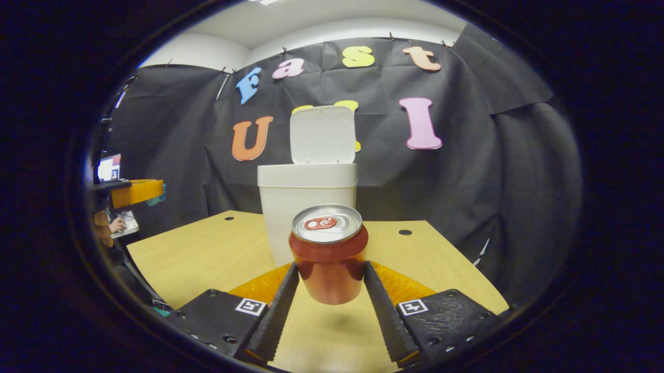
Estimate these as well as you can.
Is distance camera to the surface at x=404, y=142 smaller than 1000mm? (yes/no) Yes
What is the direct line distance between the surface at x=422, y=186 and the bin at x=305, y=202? Approx. 591mm
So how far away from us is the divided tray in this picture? Divided tray not visible
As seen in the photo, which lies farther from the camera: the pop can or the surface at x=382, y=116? The surface at x=382, y=116
